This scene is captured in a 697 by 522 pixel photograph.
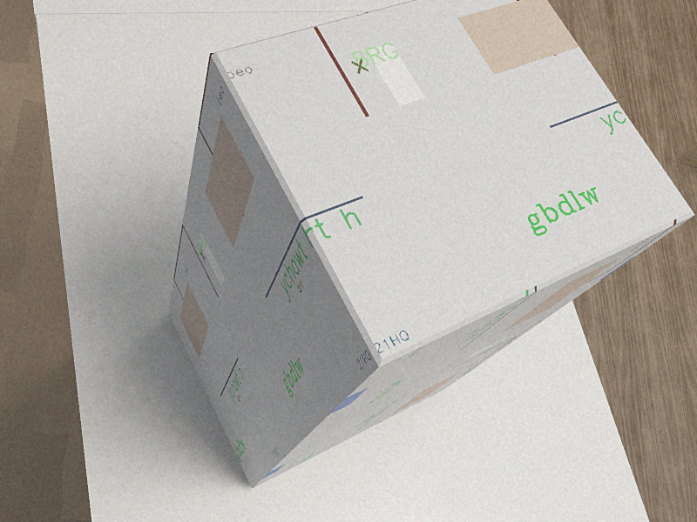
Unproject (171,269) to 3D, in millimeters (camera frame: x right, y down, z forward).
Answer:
(-60, 3, 267)

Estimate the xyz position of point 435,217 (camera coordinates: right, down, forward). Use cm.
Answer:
(1.5, -0.8, 13.8)

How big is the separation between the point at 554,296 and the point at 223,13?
0.208m

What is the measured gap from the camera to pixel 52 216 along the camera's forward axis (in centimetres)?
74.9

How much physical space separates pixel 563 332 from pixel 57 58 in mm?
213

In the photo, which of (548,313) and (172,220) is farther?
(172,220)

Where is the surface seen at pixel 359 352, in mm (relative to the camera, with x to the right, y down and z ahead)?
(2, 15, 130)

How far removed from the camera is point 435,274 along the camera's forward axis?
133mm

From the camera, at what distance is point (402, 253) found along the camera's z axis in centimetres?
13.3

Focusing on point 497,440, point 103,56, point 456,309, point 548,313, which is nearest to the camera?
point 456,309

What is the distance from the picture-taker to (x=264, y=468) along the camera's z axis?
0.220m

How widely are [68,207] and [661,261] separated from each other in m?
2.068

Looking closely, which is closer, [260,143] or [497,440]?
[260,143]

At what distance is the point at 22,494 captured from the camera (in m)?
0.647

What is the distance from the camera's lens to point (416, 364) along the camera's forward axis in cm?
14.9

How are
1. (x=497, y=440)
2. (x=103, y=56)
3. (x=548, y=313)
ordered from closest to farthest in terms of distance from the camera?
(x=548, y=313), (x=497, y=440), (x=103, y=56)

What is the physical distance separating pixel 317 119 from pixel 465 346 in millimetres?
60

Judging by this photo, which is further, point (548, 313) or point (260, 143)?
point (548, 313)

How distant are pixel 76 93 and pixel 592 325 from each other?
1844 mm

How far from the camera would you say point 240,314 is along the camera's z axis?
0.185 m

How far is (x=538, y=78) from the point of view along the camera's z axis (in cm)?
15.8

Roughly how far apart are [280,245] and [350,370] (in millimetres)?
27

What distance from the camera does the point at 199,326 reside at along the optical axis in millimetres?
227
